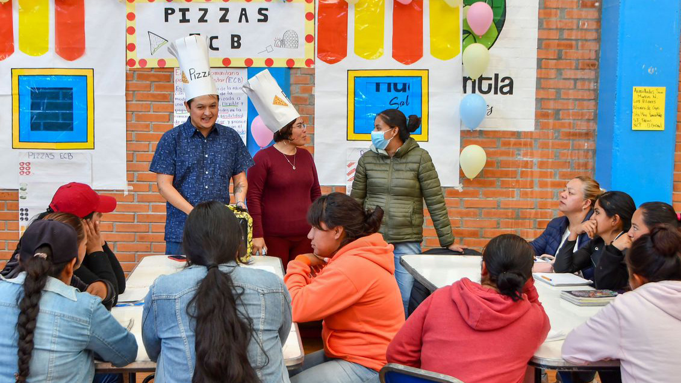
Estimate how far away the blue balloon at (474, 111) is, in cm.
393.4
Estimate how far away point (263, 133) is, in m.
3.92
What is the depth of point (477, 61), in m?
3.89
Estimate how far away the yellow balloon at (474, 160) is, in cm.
399.2
